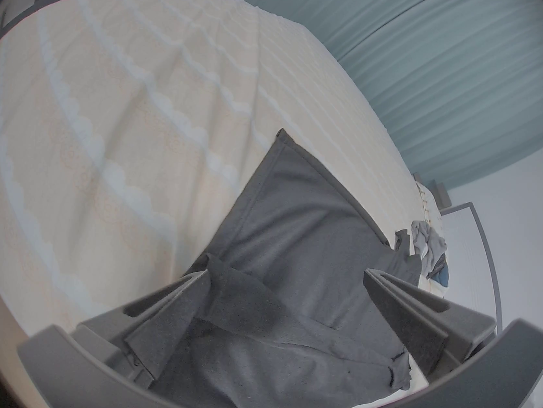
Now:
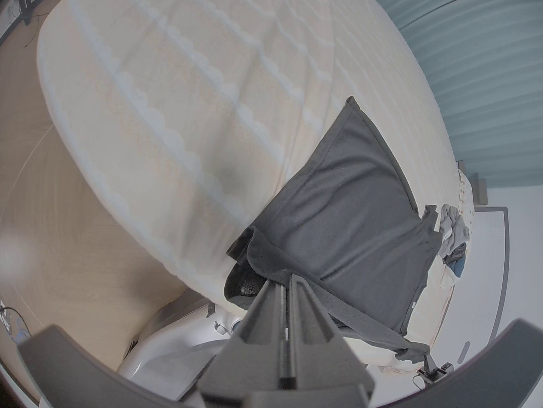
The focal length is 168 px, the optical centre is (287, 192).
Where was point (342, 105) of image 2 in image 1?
[270, 141]
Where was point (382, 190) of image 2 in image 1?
[342, 238]
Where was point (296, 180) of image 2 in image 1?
[199, 268]
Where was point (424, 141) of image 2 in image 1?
[378, 164]
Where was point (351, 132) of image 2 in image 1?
[285, 175]
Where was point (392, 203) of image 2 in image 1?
[358, 249]
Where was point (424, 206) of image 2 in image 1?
[394, 233]
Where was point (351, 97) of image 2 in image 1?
[282, 130]
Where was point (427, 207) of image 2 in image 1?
[397, 233]
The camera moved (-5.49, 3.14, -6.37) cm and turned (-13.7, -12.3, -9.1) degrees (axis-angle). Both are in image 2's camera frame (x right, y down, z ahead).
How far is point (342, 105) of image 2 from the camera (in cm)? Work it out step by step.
Match in image 1: (270, 141)
Lens distortion: too large to triangulate
Depth by eye ≈ 25.2 cm
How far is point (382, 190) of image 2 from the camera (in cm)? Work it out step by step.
Match in image 1: (342, 238)
Lens distortion: too large to triangulate
Depth by eye ≈ 28.5 cm
